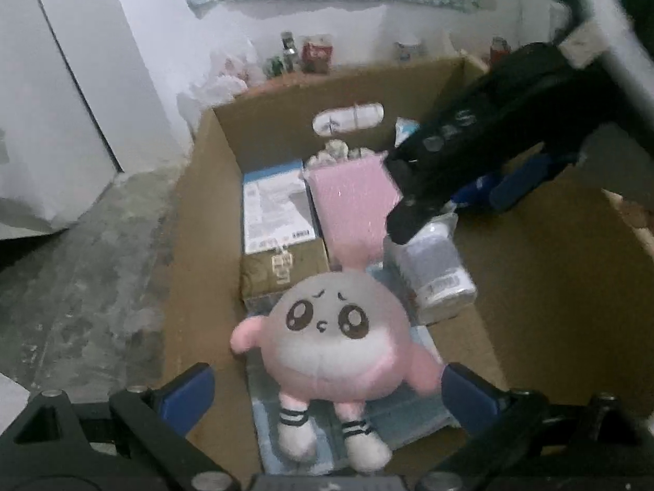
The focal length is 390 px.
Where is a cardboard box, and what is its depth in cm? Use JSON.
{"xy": [268, 272], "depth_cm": 31.2}
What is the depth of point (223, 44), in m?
1.451
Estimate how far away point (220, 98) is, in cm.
129.6
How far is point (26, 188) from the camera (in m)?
0.964
